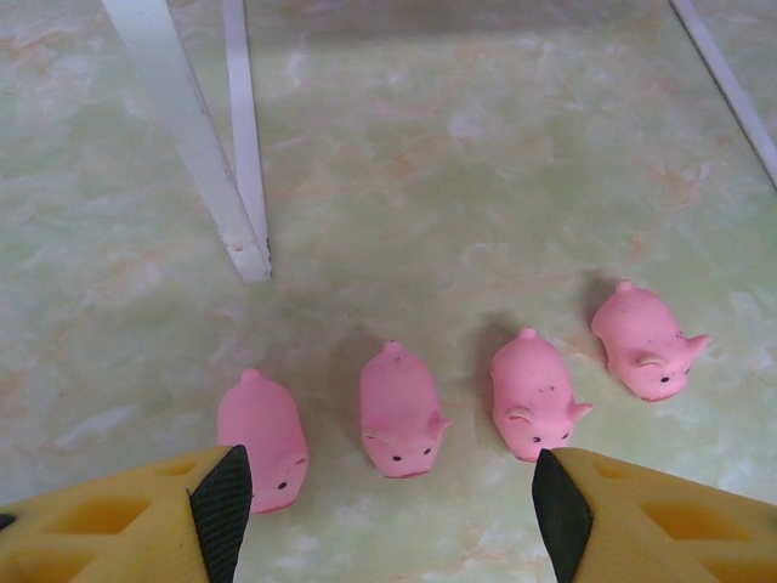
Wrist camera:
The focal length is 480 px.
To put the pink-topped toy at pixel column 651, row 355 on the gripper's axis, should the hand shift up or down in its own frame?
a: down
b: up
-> a
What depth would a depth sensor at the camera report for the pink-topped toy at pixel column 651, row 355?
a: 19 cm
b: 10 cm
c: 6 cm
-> a
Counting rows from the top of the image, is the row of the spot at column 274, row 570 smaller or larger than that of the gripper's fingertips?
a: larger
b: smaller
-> a
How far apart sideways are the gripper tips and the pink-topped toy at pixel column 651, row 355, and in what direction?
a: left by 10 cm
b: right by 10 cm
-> b
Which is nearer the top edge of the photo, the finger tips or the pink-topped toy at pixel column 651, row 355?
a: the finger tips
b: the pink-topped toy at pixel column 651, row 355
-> b
